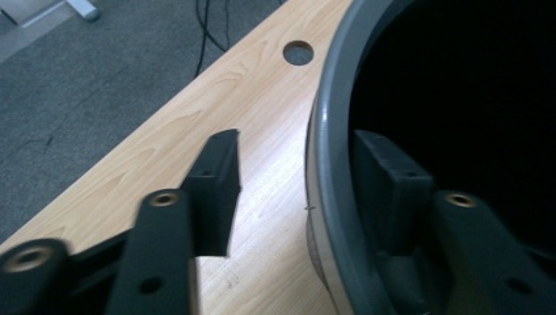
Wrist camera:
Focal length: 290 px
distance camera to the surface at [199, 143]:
395 mm
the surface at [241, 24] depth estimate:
1289 mm
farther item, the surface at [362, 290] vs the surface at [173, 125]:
the surface at [173, 125]
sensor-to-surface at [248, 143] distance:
395 mm
